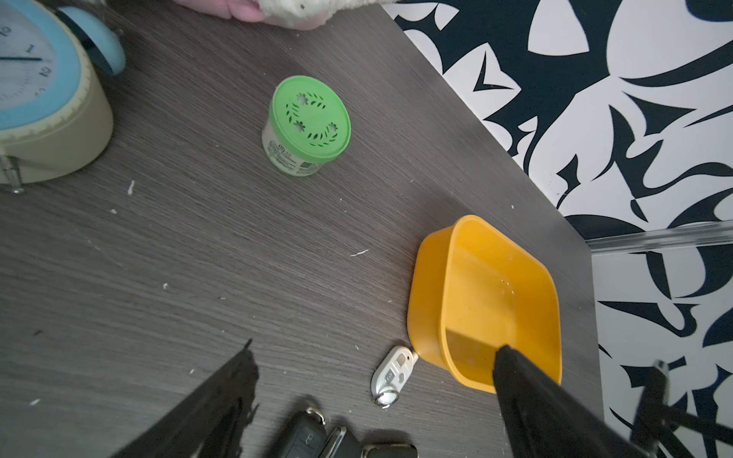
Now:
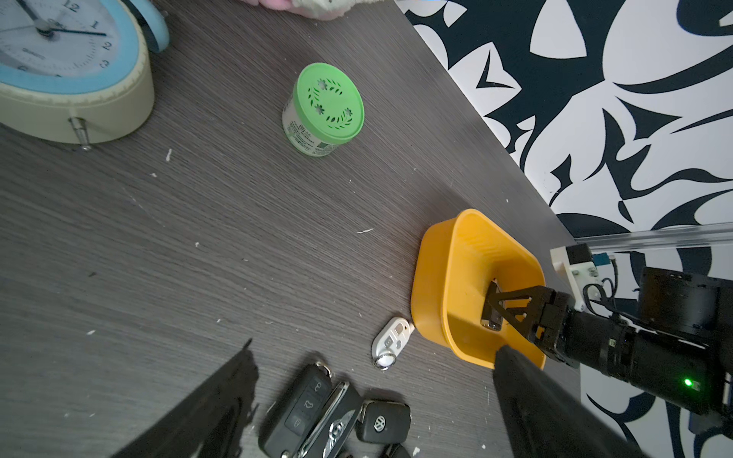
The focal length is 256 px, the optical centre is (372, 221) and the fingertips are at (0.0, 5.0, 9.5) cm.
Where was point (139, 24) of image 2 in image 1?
[82, 45]
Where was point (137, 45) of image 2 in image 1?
[79, 69]
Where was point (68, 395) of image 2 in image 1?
out of view
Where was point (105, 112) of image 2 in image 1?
[44, 147]
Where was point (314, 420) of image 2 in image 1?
out of view
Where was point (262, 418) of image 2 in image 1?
out of view
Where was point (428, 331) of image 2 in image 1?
[429, 354]
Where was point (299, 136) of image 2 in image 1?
[279, 156]
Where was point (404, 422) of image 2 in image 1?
out of view
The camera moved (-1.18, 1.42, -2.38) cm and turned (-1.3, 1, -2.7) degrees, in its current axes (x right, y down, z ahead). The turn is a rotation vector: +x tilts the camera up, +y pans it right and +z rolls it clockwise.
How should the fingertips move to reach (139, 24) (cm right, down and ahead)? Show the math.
In image 1: (82, 45)
Lens distortion: small
Corrected for the turn = (82, 45) rotated by (1.3, -1, 2.7) degrees = (76, 18)
Disparity in x = 76 − 139 = -63 px
Pixels from centre = 76 − 372 = -296 px
Depth = (focal length × move right − pixels from centre × move ahead) ÷ disparity = (256 × (-1.18) − (-296) × (-2.38)) ÷ (-63) = (-302.08 − 704.48) ÷ (-63) = -1006.56 ÷ (-63) = 16.0 cm
Right of the camera ≈ -14.6 cm
Down from the camera ≈ -11.6 cm
From the fingertips = (right, down, depth) − fingertips = (-14.6, -11.6, 16.0) − (0.0, 5.0, 9.5) = (-14.6, -16.6, 6.5) cm
Between the fingers? no
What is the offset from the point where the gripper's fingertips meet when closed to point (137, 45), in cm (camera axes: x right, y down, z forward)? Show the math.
In image 1: (79, 69)
Lens distortion: small
Corrected for the turn = (79, 69) rotated by (1.3, -1, 2.7) degrees = (72, 43)
Disparity in x = 72 − 137 = -65 px
Pixels from centre = 72 − 372 = -300 px
Depth = (focal length × move right − pixels from centre × move ahead) ÷ disparity = (256 × (-1.18) − (-300) × (-2.38)) ÷ (-65) = (-302.08 − 714) ÷ (-65) = -1016.08 ÷ (-65) = 15.6 cm
Right of the camera ≈ -14.4 cm
Down from the camera ≈ -10.0 cm
From the fingertips = (right, down, depth) − fingertips = (-14.4, -10.0, 15.6) − (0.0, 5.0, 9.5) = (-14.4, -15.0, 6.1) cm
Between the fingers? no
